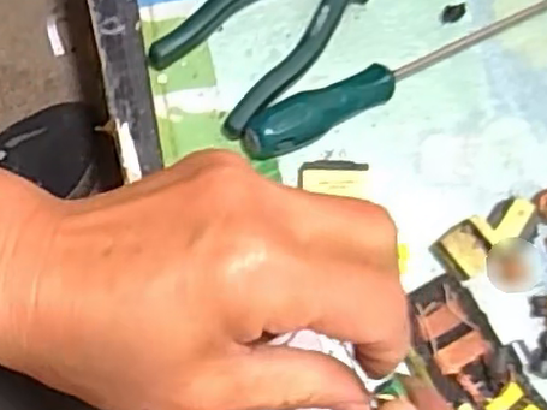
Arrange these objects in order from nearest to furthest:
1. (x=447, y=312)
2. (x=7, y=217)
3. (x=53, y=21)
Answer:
(x=7, y=217) < (x=447, y=312) < (x=53, y=21)

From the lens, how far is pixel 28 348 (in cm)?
22.3

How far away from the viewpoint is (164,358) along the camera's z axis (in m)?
0.216

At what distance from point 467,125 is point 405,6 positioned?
0.088 m

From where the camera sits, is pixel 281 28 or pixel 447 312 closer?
pixel 447 312

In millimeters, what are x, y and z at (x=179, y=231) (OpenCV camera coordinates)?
(-26, 7, 215)

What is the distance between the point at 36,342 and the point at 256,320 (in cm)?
6.5

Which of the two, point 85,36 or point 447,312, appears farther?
point 85,36

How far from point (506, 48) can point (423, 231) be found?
133 millimetres

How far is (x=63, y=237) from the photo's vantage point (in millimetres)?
229

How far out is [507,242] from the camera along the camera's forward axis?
1.590 feet

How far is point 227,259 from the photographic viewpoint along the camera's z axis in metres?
0.207

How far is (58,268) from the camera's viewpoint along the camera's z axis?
223mm

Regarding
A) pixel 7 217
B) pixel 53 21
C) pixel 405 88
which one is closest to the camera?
pixel 7 217

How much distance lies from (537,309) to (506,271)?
0.029 meters

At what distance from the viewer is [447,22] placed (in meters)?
0.531

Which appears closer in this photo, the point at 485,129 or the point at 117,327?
the point at 117,327

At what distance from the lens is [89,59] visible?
31.78 inches

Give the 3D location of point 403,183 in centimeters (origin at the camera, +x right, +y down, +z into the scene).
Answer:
(7.7, -1.3, 50.0)

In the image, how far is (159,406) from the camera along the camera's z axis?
22.9 centimetres

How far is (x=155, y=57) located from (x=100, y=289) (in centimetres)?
30.8

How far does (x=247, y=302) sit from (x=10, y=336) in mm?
72

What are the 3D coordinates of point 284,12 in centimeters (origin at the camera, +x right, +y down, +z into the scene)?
(0.6, -12.4, 52.2)
